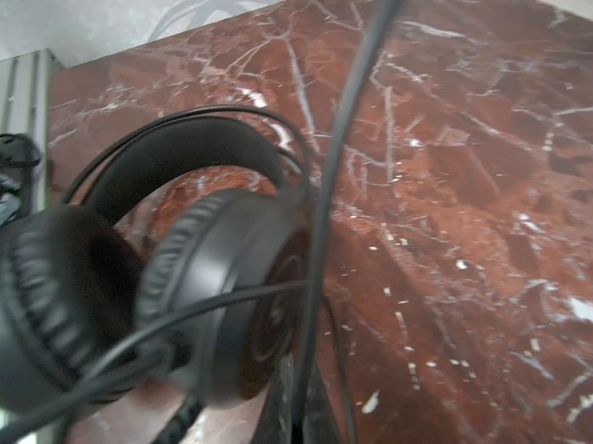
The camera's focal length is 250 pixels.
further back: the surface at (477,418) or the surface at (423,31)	surface at (423,31)
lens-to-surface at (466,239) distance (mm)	201
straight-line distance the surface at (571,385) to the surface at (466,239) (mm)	97
